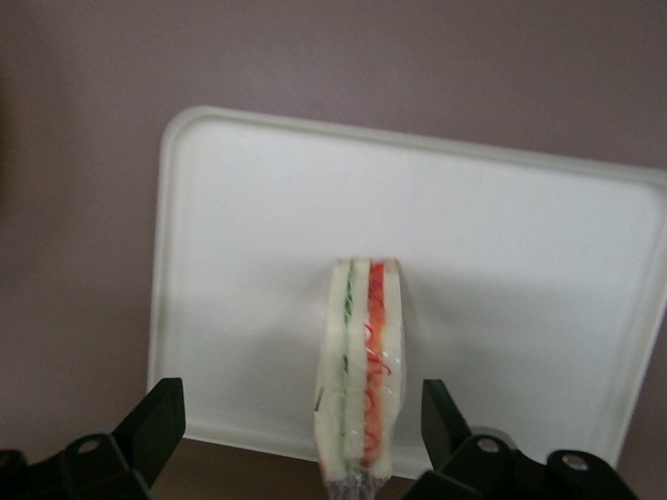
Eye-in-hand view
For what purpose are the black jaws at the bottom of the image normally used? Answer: Grasping and holding objects.
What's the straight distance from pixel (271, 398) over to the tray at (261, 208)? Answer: ~16 cm
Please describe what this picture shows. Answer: A wrapped sandwich with red and green fillings lies on a white rectangular tray, with the two dark jaws of a gripper visible at the bottom of the view.
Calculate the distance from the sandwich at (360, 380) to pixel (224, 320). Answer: ~13 cm
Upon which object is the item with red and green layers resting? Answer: The item with red and green layers is resting on a white tray.
